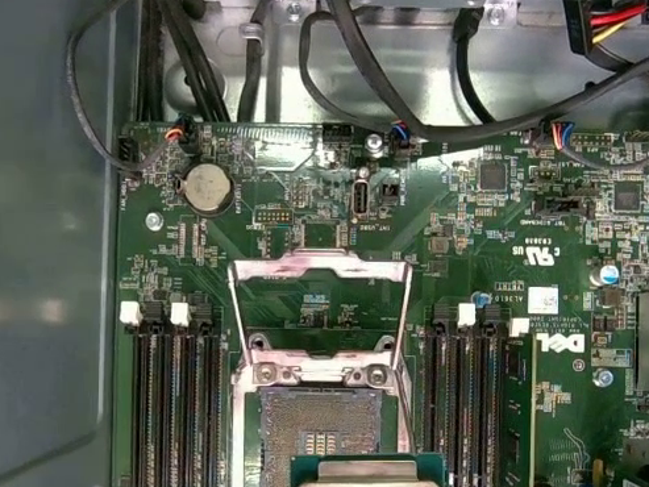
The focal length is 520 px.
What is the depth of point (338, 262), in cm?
16.9
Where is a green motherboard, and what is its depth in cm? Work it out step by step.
Location: (486, 271)
Edges: (117, 348), (637, 357)
Size in pixels = sqrt((637 - 117)^2 + (357 - 348)^2) = 520 px
Physical size ≈ 22.3 cm
Depth = focal length * physical size / size in pixels = 520 * 22.3 / 520 = 22.3 cm
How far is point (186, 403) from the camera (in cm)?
22.2
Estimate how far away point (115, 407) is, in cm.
22.5
